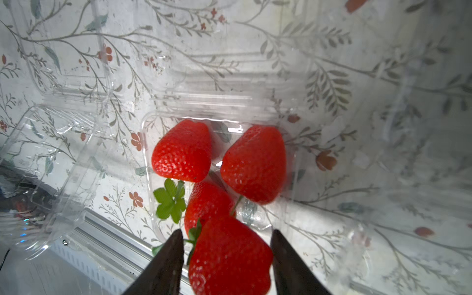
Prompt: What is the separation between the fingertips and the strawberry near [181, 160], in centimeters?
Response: It's 5.2 centimetres.

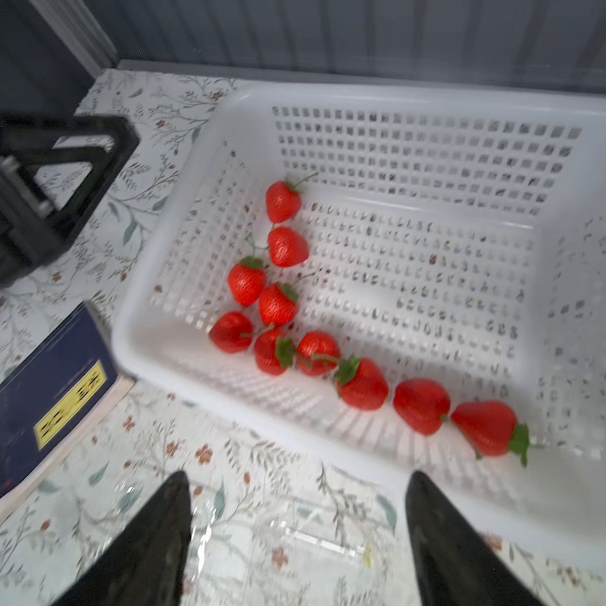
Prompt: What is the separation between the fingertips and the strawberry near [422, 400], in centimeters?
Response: It's 18.8 centimetres.

